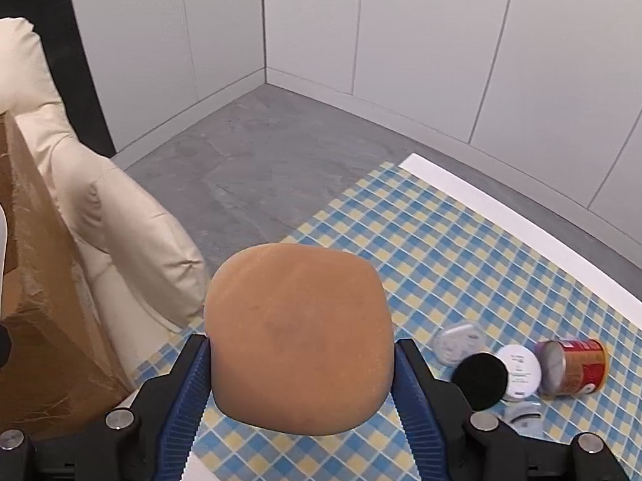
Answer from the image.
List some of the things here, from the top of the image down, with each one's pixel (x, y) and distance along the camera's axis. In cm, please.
red tin can: [575, 366]; 26.3 cm
white round lid: [524, 369]; 30.1 cm

